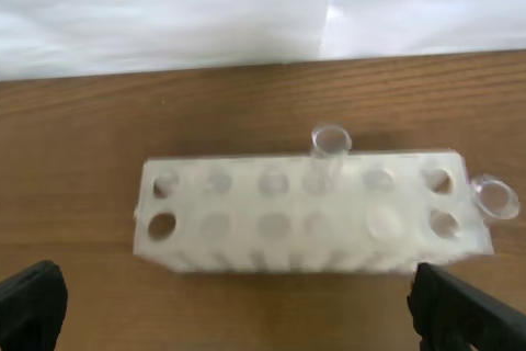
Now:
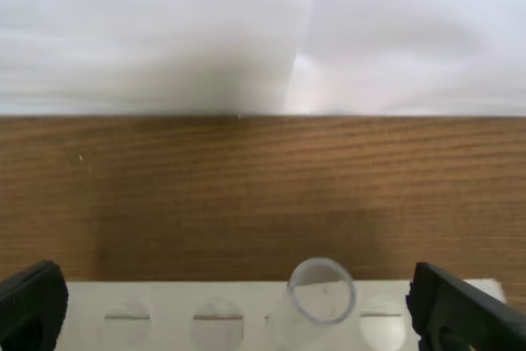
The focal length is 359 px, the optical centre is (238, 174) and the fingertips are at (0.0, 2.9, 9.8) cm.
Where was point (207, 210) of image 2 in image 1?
[262, 135]
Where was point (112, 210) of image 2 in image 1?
[189, 137]
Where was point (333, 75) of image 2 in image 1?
[360, 23]
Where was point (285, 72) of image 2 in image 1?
[319, 25]
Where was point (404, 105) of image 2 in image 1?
[424, 45]
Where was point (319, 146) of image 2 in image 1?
[350, 83]
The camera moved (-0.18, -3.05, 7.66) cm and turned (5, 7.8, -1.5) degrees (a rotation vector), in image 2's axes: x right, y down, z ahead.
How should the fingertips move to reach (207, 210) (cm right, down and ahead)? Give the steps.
Same point in image 1: (262, 135)
Lens distortion: small
Corrected for the turn = (262, 135) rotated by (-5, -7.8, 1.5) degrees = (214, 167)
Parallax in y = 167 - 210 = -43 px
Pixels from centre = 167 - 174 = -7 px
Depth = (focal length · move down - pixels from centre · move ahead) / parallax = (359 · (-3.05) - (-7) · 7.66) / (-43) = (-1094.95 - (-53.62)) / (-43) = -1041.33 / (-43) = 24.2 cm
Right of the camera = (x - centre x) · depth / focal length = (207 - 238) · 24.2 / 359 = -2.1 cm
Down from the camera = (y - centre y) · depth / focal length = (210 - 174) · 24.2 / 359 = 2.4 cm
From the fingertips = (right, down, depth) - fingertips = (-2.1, 2.4, 24.2) - (0.0, 2.9, 9.8) = (-2.1, -0.5, 14.4) cm
Is that point where the fingertips would close? no
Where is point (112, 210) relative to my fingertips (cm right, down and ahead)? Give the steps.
Same point in image 1: (189, 137)
Lens distortion: small
Corrected for the turn = (189, 137) rotated by (-5, -7.8, 1.5) degrees = (139, 166)
Parallax in y = 166 - 210 = -44 px
Pixels from centre = 166 - 174 = -8 px
Depth = (focal length · move down - pixels from centre · move ahead) / parallax = (359 · (-3.05) - (-8) · 7.66) / (-44) = (-1094.95 - (-61.28)) / (-44) = -1033.67 / (-44) = 23.5 cm
Right of the camera = (x - centre x) · depth / focal length = (112 - 238) · 23.5 / 359 = -8.2 cm
Down from the camera = (y - centre y) · depth / focal length = (210 - 174) · 23.5 / 359 = 2.4 cm
From the fingertips = (right, down, depth) - fingertips = (-8.2, 2.4, 23.5) - (0.0, 2.9, 9.8) = (-8.2, -0.5, 13.7) cm
Is that point where the fingertips would close? no
